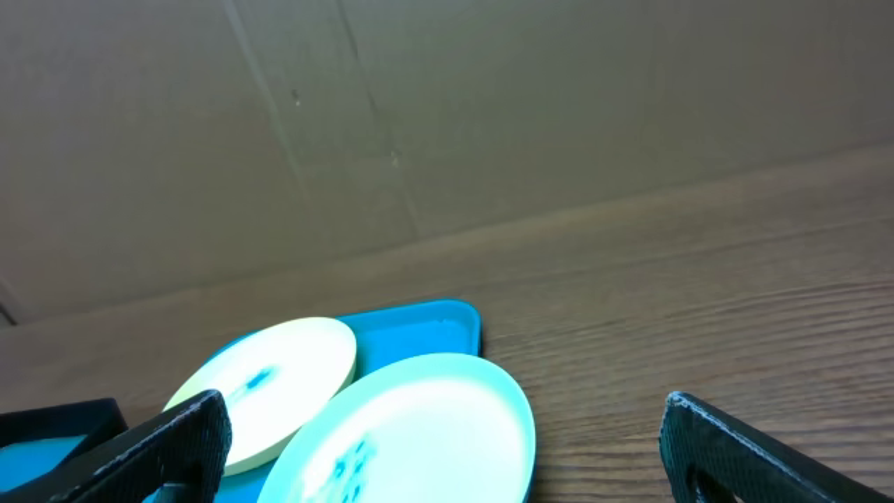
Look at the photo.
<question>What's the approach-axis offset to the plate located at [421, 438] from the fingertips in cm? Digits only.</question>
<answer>16.0</answer>
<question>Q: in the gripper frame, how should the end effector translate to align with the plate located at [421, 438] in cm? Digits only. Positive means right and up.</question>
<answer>(-1.6, -17.8)</answer>
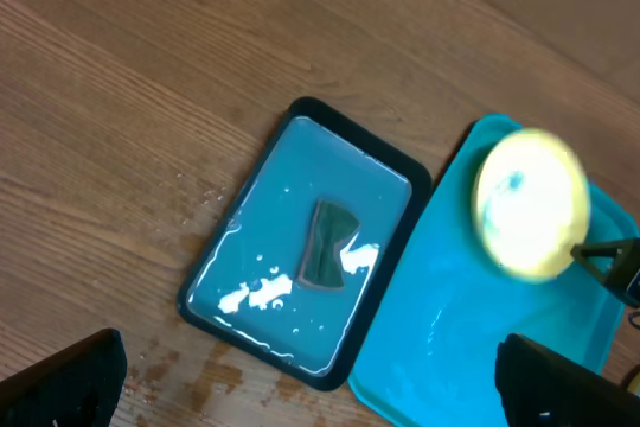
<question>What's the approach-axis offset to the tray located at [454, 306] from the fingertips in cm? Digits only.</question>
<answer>29.6</answer>
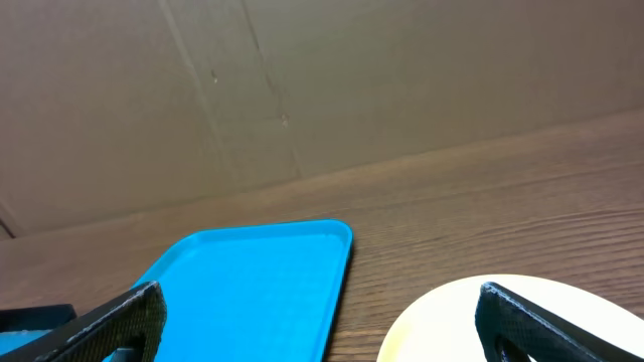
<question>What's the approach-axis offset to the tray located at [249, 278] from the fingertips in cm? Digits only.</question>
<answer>24.9</answer>
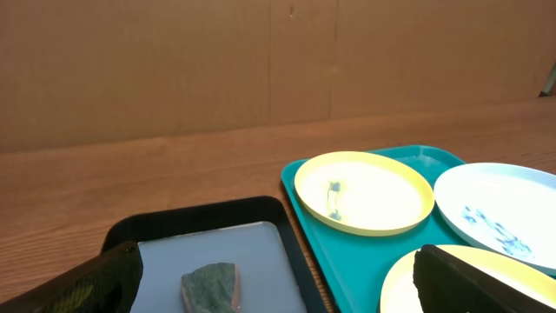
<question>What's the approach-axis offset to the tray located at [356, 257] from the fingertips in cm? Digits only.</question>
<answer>15.7</answer>
